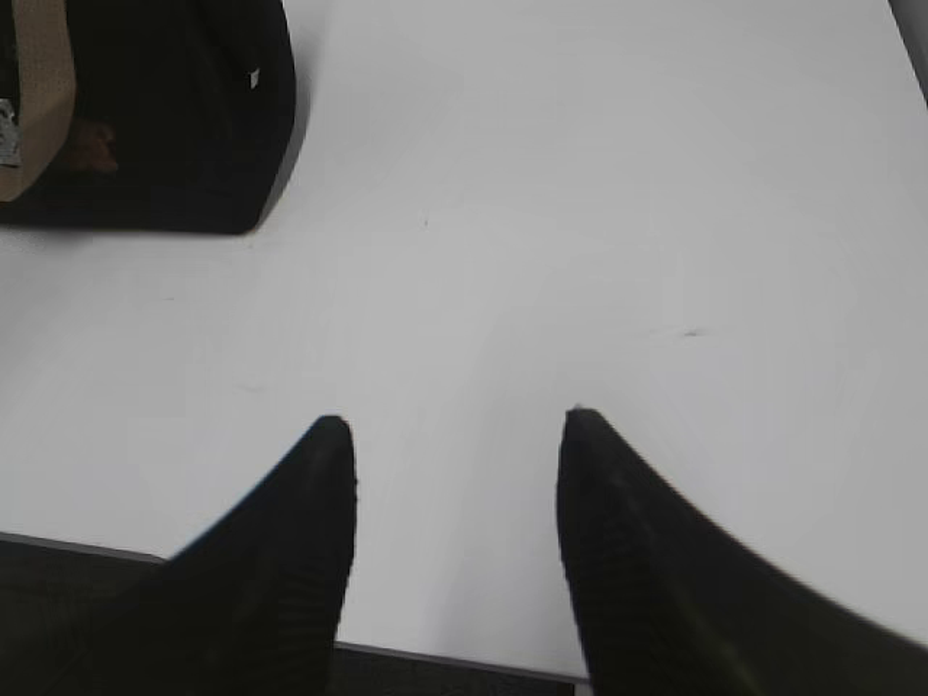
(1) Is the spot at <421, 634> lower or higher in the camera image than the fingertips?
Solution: lower
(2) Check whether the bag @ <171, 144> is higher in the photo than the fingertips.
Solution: yes
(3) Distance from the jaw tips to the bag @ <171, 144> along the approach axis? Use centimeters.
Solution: around 28.7 centimeters
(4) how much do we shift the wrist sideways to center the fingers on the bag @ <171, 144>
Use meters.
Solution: left by 0.147 meters
